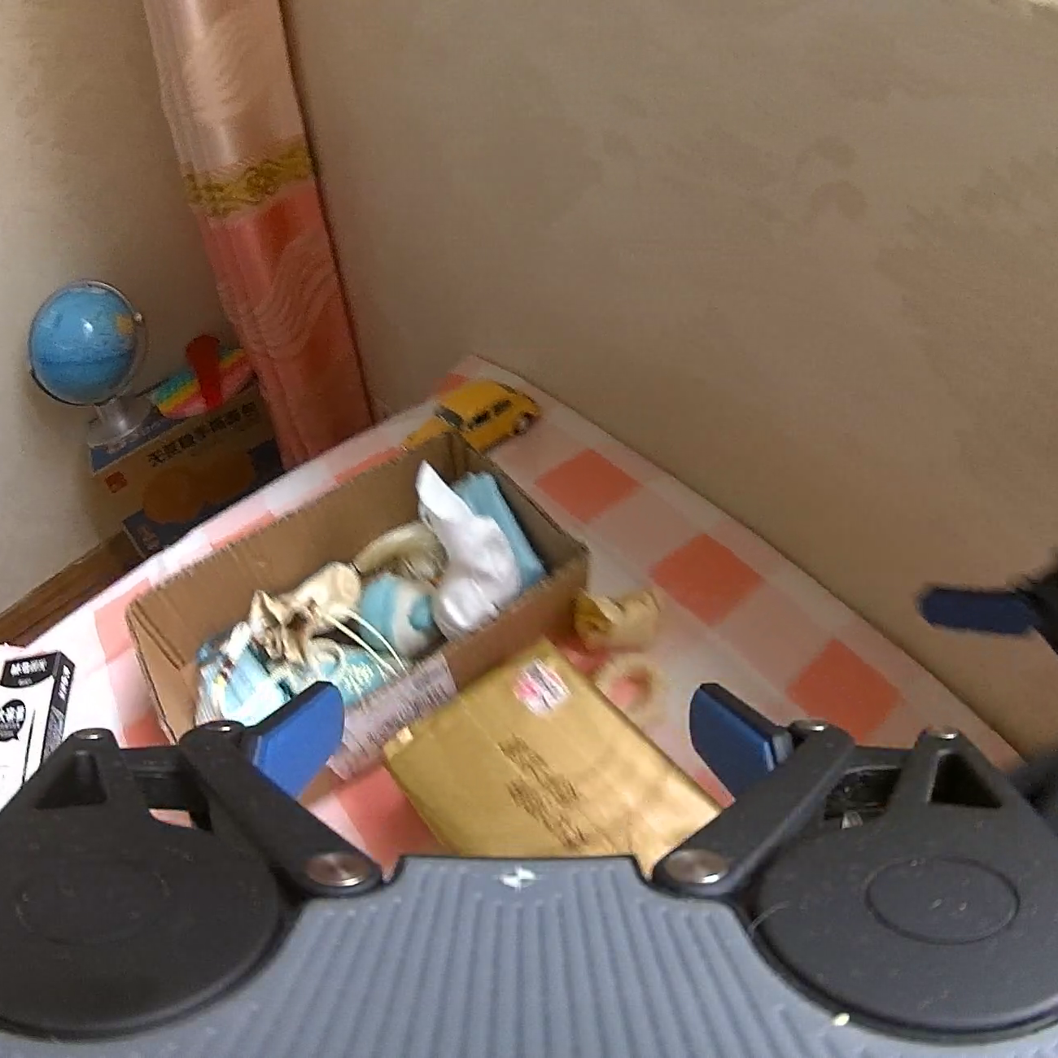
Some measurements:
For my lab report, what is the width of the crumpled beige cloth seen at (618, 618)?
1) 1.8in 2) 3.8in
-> 1)
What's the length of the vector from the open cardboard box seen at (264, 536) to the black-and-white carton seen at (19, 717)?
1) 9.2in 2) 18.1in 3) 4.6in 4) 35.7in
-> 1)
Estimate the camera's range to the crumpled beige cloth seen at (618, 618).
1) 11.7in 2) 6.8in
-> 1)
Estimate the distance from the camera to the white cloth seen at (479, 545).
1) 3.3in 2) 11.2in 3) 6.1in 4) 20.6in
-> 2)
